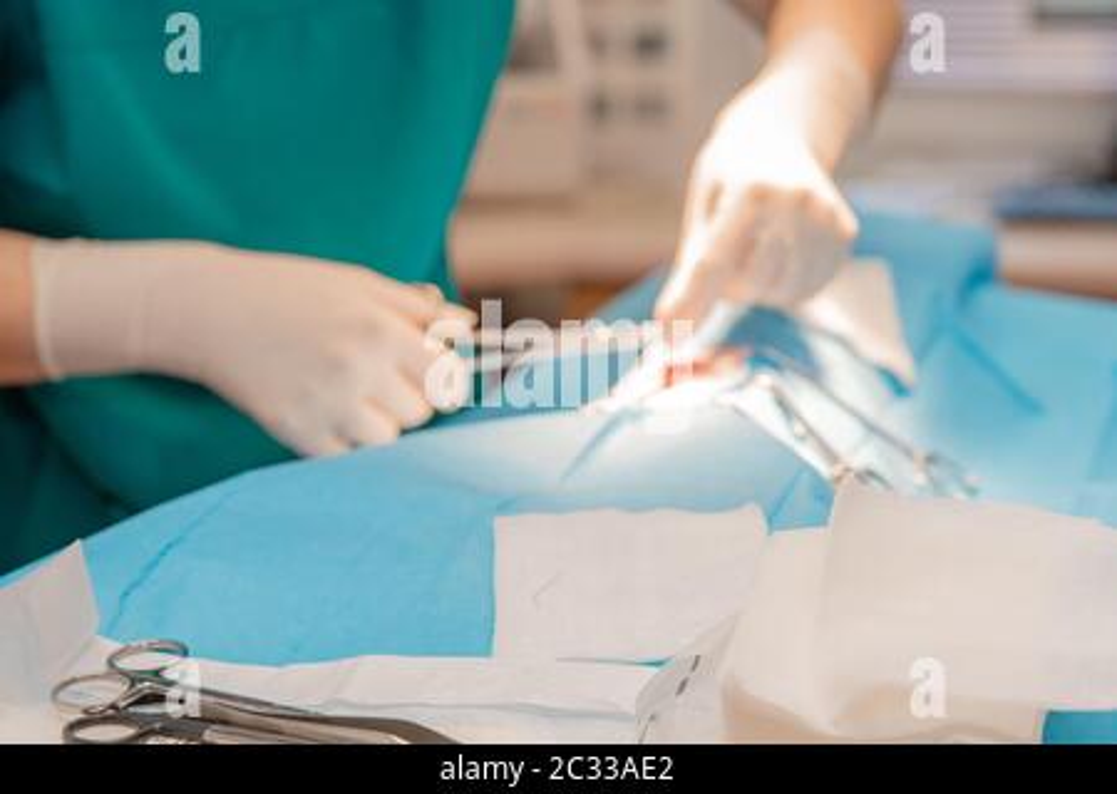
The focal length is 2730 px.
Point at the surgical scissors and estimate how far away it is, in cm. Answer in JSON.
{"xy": [162, 691], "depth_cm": 83.5}
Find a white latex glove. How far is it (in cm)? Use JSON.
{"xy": [246, 336], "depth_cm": 109.9}
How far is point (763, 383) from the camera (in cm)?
111.6
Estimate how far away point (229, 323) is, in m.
1.10
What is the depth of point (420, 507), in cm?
100.2
